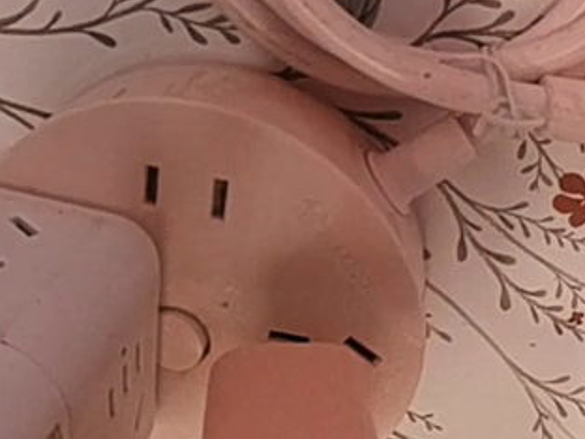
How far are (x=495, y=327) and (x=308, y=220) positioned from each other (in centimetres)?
6.6

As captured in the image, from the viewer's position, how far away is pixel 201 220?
114 mm

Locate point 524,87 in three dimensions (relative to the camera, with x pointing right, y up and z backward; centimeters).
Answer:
(3.9, 2.2, -10.2)

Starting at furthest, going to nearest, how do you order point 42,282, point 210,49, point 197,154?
1. point 210,49
2. point 197,154
3. point 42,282

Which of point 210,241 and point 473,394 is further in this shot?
point 473,394

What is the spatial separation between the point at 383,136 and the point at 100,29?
0.065 m

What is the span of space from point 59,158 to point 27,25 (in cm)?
4.1

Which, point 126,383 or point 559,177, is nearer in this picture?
point 126,383

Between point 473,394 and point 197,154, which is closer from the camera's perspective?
point 197,154

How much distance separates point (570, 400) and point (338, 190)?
0.098 m

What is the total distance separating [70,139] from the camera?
11.1 cm

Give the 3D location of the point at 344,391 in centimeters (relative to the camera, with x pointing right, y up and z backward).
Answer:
(0.8, -2.5, -9.2)

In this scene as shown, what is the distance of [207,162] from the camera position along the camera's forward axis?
109 mm

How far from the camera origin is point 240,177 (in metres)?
0.109

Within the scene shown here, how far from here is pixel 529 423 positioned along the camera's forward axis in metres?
0.161

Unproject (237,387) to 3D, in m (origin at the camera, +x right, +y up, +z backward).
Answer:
(-0.008, -0.025, -0.093)

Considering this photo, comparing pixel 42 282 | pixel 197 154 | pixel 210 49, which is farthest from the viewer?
pixel 210 49

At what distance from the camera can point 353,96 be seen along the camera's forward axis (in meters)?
0.129

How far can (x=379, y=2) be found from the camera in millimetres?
121

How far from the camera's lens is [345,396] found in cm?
9.1

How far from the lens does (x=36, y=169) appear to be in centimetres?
11.4

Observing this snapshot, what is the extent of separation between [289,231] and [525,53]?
0.052 m

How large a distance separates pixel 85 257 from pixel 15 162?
31 millimetres
